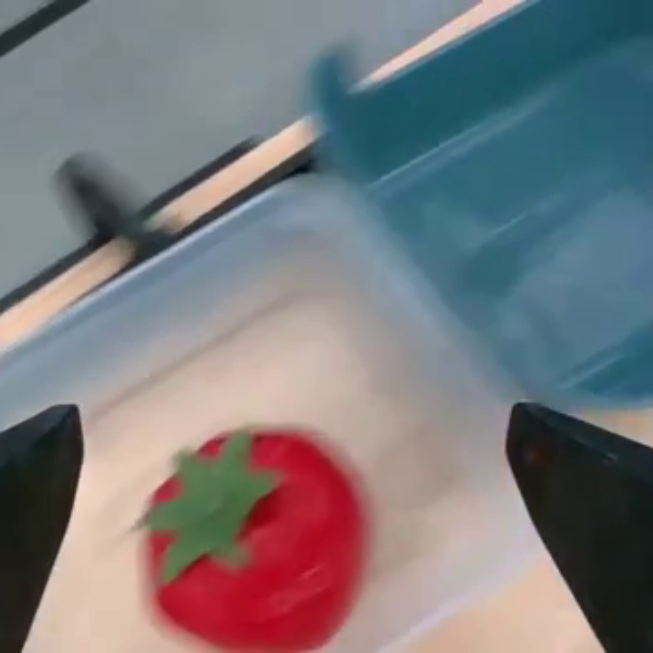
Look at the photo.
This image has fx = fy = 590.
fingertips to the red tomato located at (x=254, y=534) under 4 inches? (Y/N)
Y
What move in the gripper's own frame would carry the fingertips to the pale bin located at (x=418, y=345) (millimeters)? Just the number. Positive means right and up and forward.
[58, -28, 118]
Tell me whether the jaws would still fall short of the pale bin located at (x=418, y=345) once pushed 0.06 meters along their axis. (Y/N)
Y
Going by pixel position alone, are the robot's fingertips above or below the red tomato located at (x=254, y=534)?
above
